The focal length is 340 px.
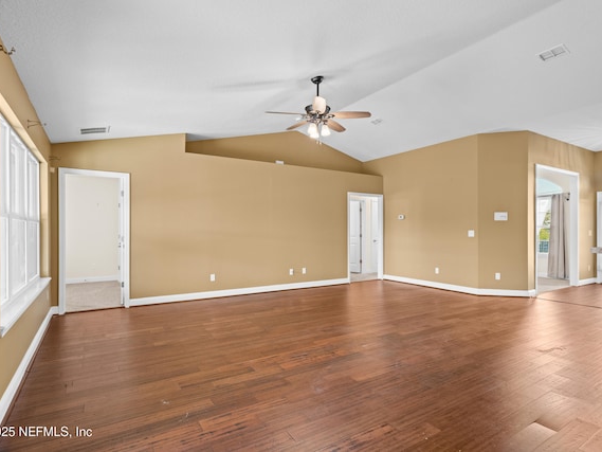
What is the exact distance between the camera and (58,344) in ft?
12.2

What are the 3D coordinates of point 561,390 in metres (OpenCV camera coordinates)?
(1.93, 1.22, 2.44)

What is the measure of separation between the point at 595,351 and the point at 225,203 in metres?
5.37

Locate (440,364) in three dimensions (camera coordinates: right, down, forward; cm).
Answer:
(123, 122, 295)

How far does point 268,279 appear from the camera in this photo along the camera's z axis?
21.4ft

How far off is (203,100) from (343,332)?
3316mm

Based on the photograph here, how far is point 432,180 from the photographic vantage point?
6.84m

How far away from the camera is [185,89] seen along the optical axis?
3.87 meters

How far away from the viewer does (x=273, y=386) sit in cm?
263

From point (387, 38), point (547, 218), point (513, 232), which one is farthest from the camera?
point (547, 218)

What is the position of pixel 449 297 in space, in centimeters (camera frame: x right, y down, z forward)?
(256, 124, 577)

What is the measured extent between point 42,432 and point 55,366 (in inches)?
46.0

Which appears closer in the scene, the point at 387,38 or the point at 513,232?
the point at 387,38

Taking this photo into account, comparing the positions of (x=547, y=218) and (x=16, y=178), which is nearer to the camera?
(x=16, y=178)

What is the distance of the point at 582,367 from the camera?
283cm

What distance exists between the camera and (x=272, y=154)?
23.0ft

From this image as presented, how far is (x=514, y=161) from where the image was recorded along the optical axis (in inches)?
228

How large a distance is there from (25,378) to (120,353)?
0.72m

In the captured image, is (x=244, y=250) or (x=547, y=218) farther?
(x=547, y=218)

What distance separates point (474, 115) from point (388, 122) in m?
1.44

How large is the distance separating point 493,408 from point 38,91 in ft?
15.1

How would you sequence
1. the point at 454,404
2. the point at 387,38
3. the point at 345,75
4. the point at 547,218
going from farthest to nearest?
the point at 547,218, the point at 345,75, the point at 387,38, the point at 454,404

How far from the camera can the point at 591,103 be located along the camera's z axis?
4.42 metres
